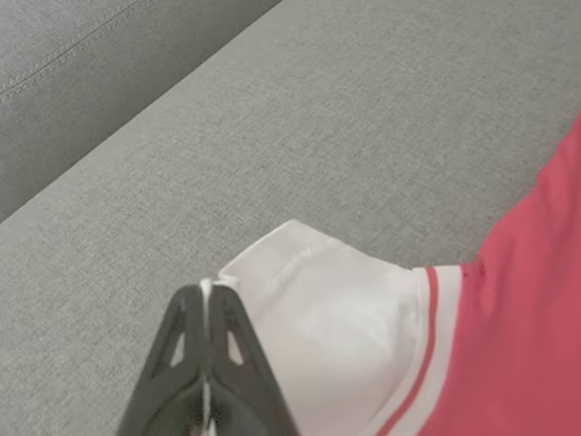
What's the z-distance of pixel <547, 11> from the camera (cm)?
It's about 32.7 centimeters away.
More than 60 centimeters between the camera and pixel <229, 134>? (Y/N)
N
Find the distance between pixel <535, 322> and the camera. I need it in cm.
It's roughly 20.3 centimeters from the lens.
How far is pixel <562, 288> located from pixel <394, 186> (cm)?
Roughly 8.1 centimeters in a straight line.
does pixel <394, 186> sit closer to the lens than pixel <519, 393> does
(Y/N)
N
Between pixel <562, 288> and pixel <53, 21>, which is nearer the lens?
pixel <562, 288>
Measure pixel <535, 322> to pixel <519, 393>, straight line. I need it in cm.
approx 3.0 centimeters
